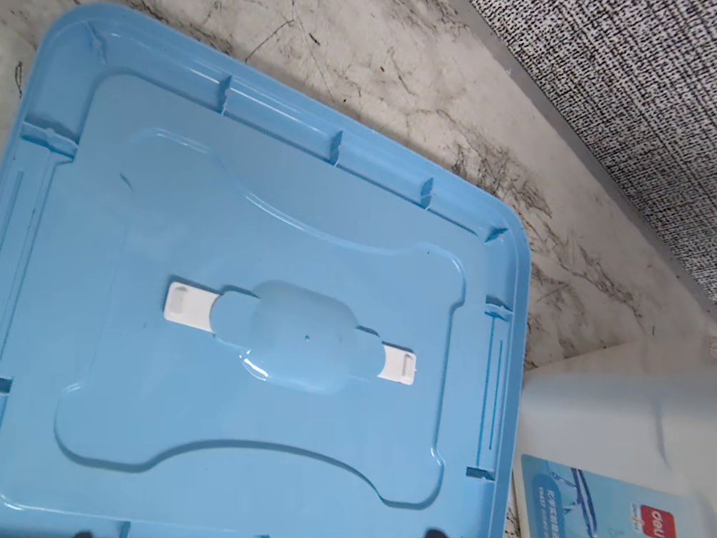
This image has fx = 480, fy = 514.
How far away from the viewer does the blue lid seen at (217, 292) sit (centimetres)? Use a full sentence.
The blue lid seen at (217, 292) lies at roughly 24.4 cm from the camera.
How far away from the viewer does the spot at (665, 205) sit (centimetres)? Use a full sentence.
The spot at (665, 205) lies at roughly 54.0 cm from the camera.
How far away from the viewer does the spot at (512, 479) sit (centimetres)? Use a full sentence.
The spot at (512, 479) lies at roughly 37.6 cm from the camera.
How far away from the viewer does the spot at (95, 23) sit (centimetres)? Use a full sentence.
The spot at (95, 23) lies at roughly 21.3 cm from the camera.
